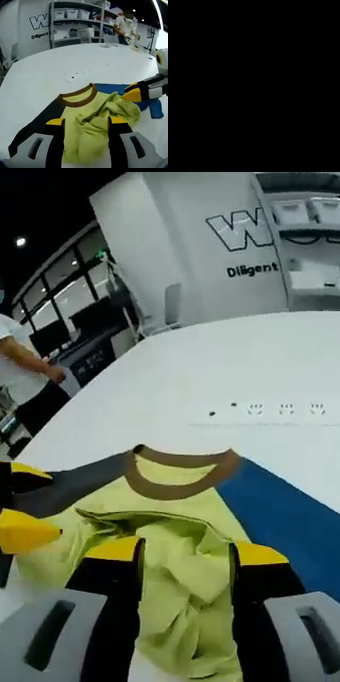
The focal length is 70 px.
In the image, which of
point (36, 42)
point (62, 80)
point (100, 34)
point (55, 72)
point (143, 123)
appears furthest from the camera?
point (100, 34)

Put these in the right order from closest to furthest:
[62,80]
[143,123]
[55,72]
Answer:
[143,123] < [62,80] < [55,72]

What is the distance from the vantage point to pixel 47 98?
0.233 meters

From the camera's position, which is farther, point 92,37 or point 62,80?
point 92,37

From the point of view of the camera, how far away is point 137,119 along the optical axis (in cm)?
16.5

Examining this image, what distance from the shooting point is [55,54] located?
552mm

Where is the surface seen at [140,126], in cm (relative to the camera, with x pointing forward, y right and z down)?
(15.3, 17.6, 13.4)

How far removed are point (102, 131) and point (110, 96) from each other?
0.095 meters

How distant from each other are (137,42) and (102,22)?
312.9 centimetres

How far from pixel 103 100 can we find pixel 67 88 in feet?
0.444

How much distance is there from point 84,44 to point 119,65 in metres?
0.574

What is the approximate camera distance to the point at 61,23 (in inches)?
64.83

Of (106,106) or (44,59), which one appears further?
(44,59)

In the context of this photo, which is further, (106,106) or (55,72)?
(55,72)

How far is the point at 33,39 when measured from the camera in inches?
59.43

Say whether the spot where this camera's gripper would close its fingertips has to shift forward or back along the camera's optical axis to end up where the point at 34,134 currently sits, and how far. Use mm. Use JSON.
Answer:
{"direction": "back", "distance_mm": 73}

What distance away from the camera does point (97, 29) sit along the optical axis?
2306 mm

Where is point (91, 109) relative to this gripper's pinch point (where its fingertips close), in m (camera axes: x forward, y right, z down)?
(0.084, 0.020, 0.024)

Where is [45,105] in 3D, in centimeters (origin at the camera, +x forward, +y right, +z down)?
(21.1, -12.6, 7.0)

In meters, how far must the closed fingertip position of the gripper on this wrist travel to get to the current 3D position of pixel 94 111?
0.089

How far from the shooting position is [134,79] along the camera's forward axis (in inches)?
13.10

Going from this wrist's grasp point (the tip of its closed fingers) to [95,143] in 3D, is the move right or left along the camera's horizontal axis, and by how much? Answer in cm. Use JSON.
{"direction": "right", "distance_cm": 2.5}

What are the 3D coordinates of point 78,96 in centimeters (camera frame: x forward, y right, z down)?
(24.0, -1.9, 4.2)

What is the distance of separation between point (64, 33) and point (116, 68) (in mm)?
1954

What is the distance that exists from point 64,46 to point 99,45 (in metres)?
0.415

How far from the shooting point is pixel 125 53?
2.246 feet

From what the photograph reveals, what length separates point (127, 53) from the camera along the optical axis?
0.697 m
